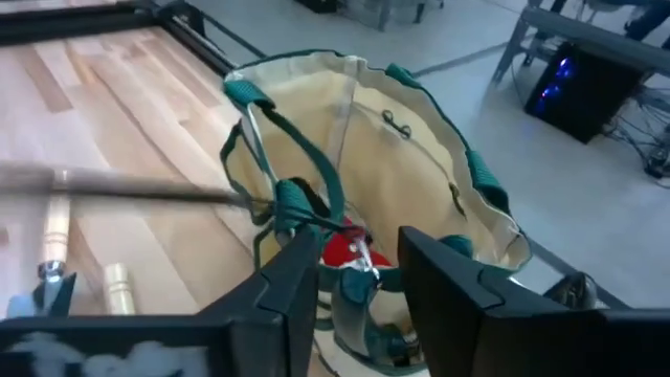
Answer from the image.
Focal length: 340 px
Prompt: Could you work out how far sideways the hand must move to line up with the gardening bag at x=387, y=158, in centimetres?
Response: right: 3.0 centimetres

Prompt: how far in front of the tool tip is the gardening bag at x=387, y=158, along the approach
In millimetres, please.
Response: 153 millimetres

